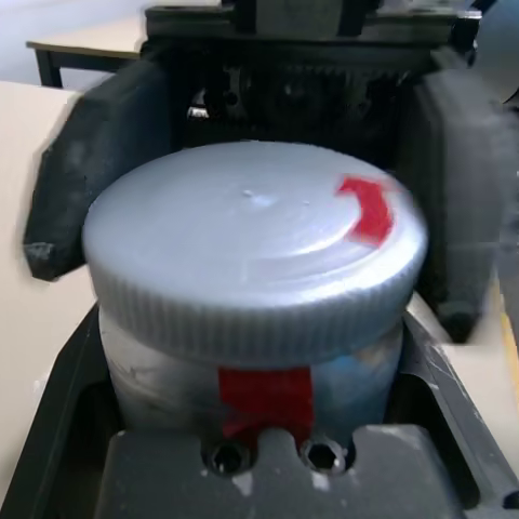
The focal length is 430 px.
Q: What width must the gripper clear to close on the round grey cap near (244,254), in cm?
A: 5.4 cm wide.
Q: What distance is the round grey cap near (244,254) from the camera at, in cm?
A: Around 6.5 cm.
